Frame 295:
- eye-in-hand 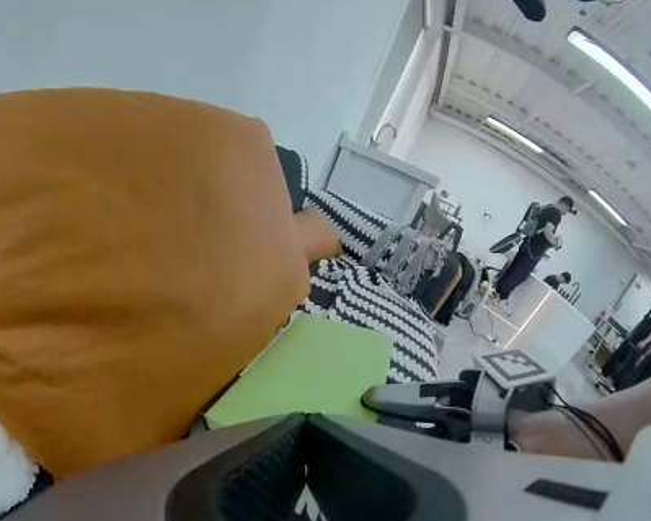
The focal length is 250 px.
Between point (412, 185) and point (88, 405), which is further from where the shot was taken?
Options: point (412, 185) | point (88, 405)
point (412, 185)
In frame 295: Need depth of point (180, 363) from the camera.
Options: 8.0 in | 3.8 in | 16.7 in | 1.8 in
8.0 in
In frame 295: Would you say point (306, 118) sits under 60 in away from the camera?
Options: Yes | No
Yes
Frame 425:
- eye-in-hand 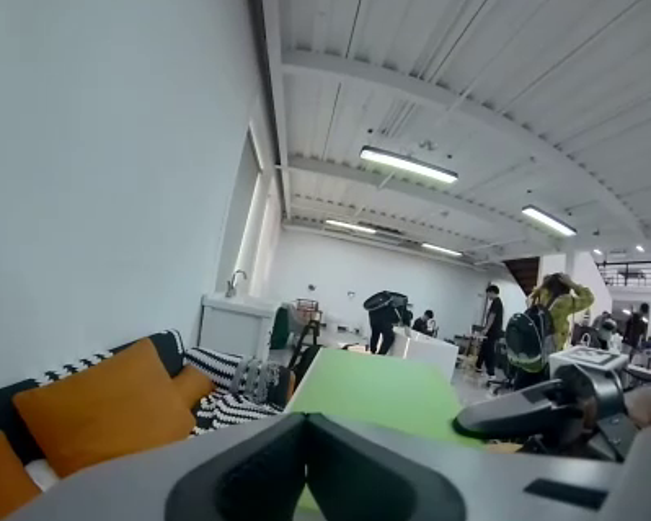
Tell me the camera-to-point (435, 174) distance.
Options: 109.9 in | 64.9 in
109.9 in
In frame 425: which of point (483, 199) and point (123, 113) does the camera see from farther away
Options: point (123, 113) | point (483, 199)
point (483, 199)
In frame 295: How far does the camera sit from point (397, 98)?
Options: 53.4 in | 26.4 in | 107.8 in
107.8 in
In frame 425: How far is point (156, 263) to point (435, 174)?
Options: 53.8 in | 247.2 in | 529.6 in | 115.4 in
115.4 in
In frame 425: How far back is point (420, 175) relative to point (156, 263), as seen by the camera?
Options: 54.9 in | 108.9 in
108.9 in
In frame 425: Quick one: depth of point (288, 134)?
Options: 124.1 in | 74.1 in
124.1 in
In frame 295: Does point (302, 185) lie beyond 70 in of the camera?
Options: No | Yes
No
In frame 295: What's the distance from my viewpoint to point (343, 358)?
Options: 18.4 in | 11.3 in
11.3 in
